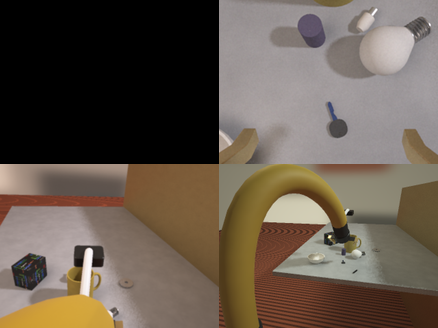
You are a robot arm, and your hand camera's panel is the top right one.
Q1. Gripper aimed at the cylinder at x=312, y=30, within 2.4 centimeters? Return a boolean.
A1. False

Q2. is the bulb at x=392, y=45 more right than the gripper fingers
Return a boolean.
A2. True

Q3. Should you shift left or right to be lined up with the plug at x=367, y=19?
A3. Right

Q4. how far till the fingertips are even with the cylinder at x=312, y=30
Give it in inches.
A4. 5.0 inches

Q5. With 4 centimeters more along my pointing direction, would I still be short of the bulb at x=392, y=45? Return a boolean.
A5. True

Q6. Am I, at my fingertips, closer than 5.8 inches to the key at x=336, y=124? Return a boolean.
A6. True

